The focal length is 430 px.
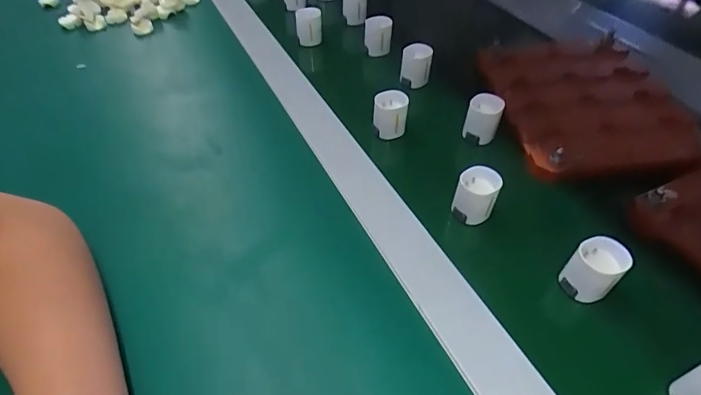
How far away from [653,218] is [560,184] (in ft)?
0.22

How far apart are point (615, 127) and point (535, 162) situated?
0.08 m

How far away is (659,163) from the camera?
0.38 meters

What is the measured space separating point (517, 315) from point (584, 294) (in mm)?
56

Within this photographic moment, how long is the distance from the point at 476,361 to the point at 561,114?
10.10 inches

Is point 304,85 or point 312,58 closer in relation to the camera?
point 304,85

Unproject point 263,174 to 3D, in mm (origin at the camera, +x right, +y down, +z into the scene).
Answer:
(-77, -20, 377)

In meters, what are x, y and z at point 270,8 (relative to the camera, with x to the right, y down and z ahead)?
(-0.130, -0.299, 0.691)

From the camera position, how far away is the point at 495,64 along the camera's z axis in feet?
1.54

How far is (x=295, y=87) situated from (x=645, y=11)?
2.980 ft

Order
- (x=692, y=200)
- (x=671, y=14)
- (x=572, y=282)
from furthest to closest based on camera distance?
(x=671, y=14), (x=692, y=200), (x=572, y=282)

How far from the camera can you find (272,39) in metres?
0.51

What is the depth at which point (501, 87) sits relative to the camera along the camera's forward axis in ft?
1.50

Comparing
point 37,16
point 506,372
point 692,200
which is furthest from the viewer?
point 37,16

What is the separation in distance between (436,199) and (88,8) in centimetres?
50.1

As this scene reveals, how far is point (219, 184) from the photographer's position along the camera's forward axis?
1.204 feet

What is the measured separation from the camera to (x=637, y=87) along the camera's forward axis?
0.44 meters

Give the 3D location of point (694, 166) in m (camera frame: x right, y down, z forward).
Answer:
(0.274, -0.024, 0.374)

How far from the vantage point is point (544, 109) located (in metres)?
0.42

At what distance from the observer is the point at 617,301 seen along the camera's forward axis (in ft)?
1.04

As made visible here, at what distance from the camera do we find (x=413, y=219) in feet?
1.12

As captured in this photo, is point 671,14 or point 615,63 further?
point 671,14
